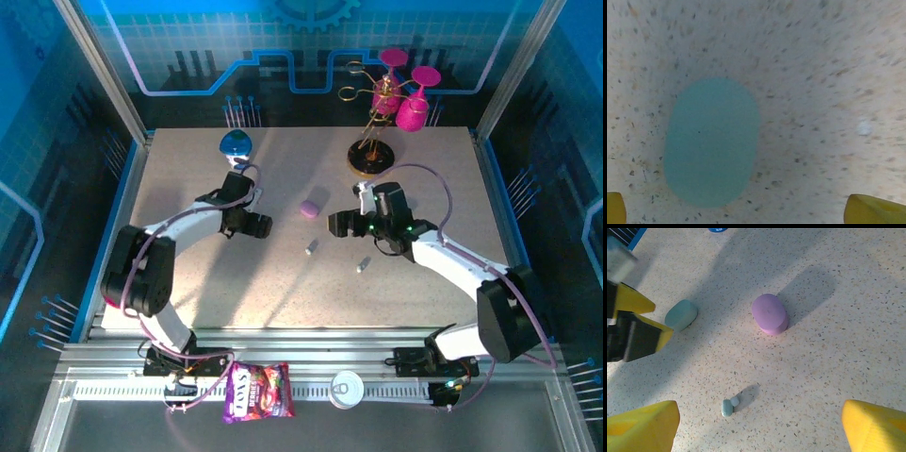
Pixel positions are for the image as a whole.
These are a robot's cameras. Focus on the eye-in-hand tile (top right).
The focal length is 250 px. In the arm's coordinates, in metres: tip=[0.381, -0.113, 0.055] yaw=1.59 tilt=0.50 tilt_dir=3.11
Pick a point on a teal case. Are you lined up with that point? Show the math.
Teal case: at (711, 141)
Where the gripper would land: (732, 192)
Gap right in the image ~ -0.009 m
Gap up in the image ~ 0.022 m
Image right, in the arm's axes = (cos(yaw), sin(yaw)) = (cos(1.59), sin(1.59)) = (-0.019, 1.000)
Image up, in the arm's axes = (-sin(yaw), cos(yaw)) = (-1.000, -0.019)
Move = gap right * image right + gap up * image up = -0.009 * (-0.019, 1.000) + 0.022 * (-1.000, -0.019) = (-0.022, -0.009) m
Target = tip + move = (0.381, -0.113) + (-0.022, -0.009) = (0.359, -0.122) m
Length of the move = sqrt((-0.022)**2 + (-0.009)**2) = 0.024 m
Lined up (within 0.02 m)? 0.024 >= 0.02, so no
